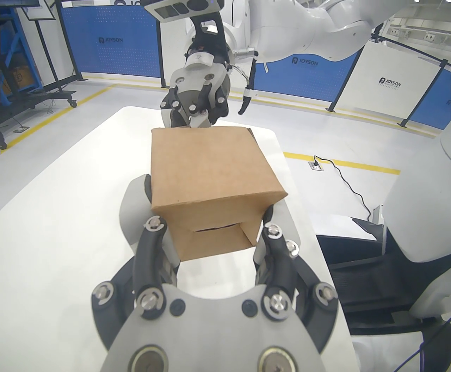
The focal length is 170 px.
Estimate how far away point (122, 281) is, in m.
0.08
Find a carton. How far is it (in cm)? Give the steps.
Location: (207, 168)
Edge pixels: (152, 195), (285, 191)
Apparent span = √((285 − 152)² + (195 − 191)²) = 133 px
True span ≈ 7.6 cm
Depth = focal length × true span / apparent span = 170 × 7.6 / 133 = 9.7 cm
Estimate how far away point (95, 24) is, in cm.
226.3
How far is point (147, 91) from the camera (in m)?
2.68
